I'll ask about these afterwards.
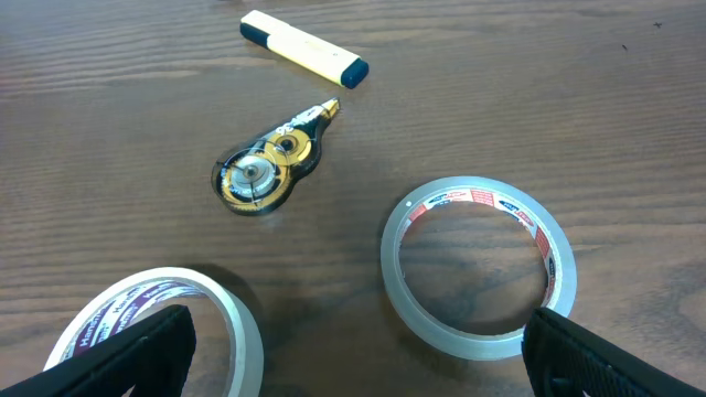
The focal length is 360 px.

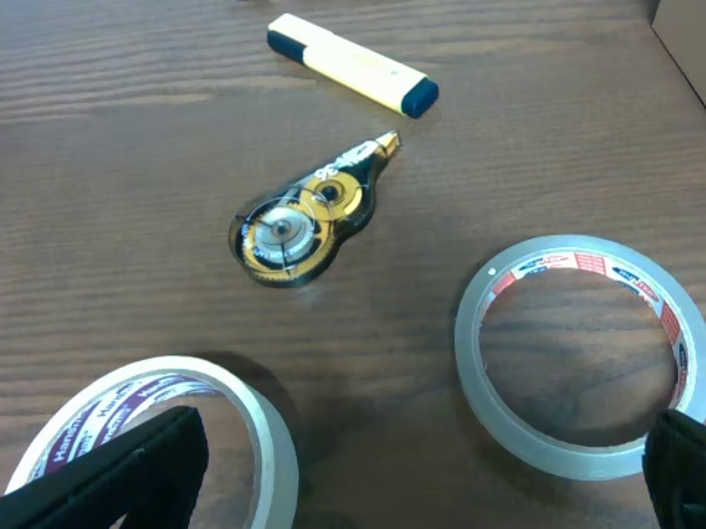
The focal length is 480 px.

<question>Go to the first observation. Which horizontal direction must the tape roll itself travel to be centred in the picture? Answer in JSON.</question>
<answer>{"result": "left"}</answer>
